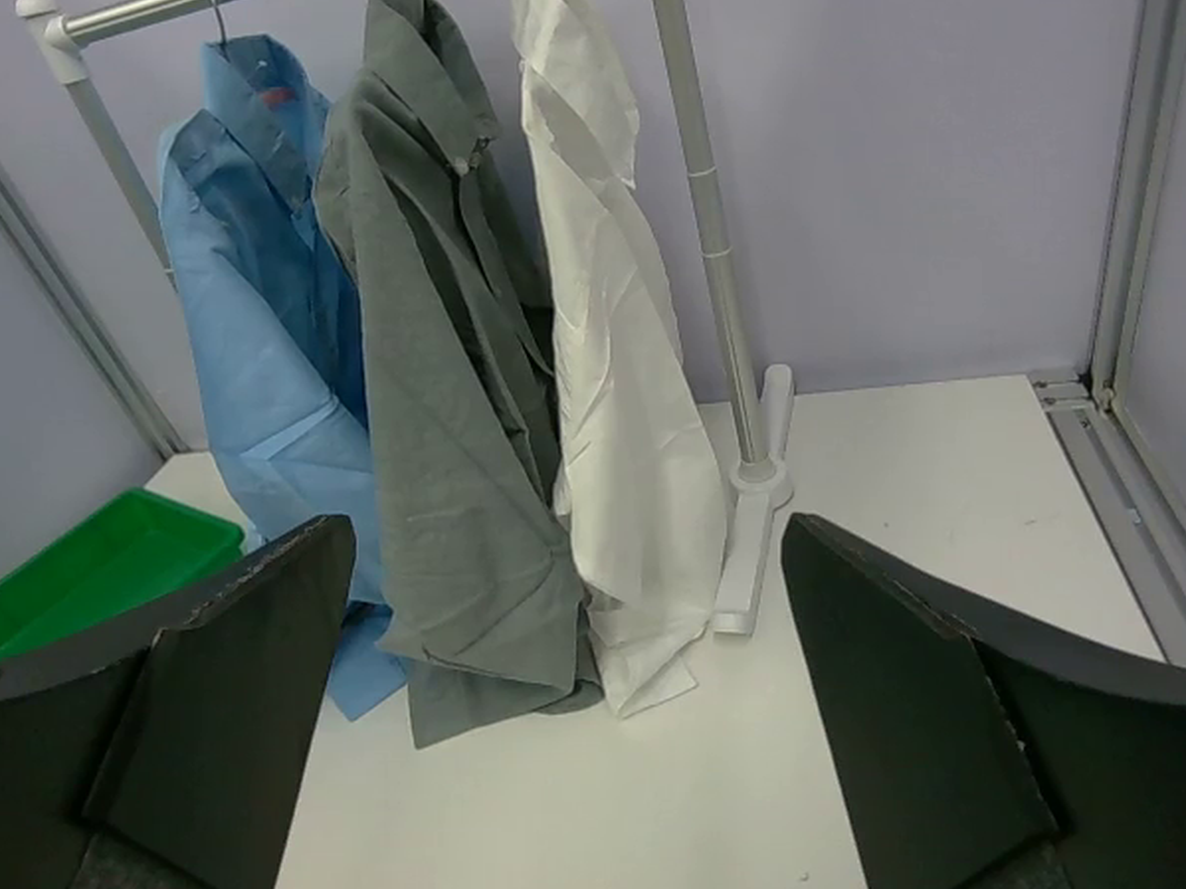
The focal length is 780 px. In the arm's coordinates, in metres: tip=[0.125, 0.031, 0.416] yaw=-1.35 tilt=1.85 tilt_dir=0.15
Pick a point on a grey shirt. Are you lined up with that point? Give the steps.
Grey shirt: at (456, 400)
Spot straight below the gripper: below the image
Gap right in the image ≈ -0.103 m
Gap up in the image ≈ 0.289 m
Image right, in the arm's axes = (cos(yaw), sin(yaw)) = (cos(-1.35), sin(-1.35)) = (0.219, -0.976)
Image up, in the arm's axes = (-sin(yaw), cos(yaw)) = (0.976, 0.219)
Move = gap right × image right + gap up × image up = -0.103 × (0.219, -0.976) + 0.289 × (0.976, 0.219) = (0.260, 0.164) m
Target = tip + move = (0.125, 0.031) + (0.260, 0.164) = (0.385, 0.195) m
Length of the move = √(0.260² + 0.164²) = 0.307 m
Lined up (within 0.02 m)? 0.307 ≥ 0.02, so no
